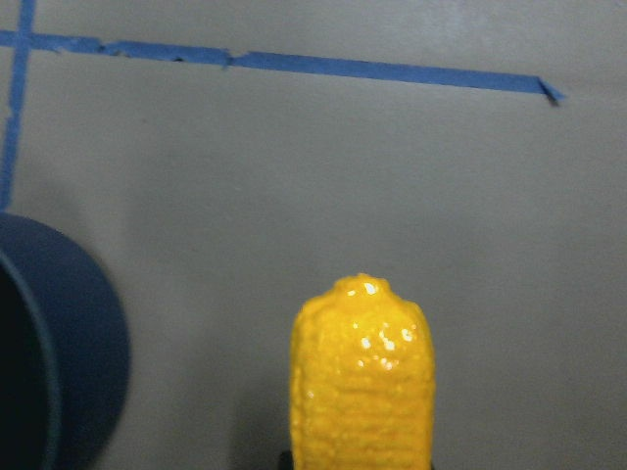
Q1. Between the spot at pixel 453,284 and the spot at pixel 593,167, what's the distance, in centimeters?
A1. Approx. 10.4cm.

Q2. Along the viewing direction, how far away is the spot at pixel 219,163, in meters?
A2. Approx. 0.266m.

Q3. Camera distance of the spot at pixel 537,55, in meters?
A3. Approx. 0.260m.

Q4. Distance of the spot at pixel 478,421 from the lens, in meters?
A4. Approx. 0.255m.

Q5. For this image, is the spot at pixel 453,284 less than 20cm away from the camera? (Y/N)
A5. N.

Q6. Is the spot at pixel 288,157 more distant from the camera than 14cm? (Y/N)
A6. Y.

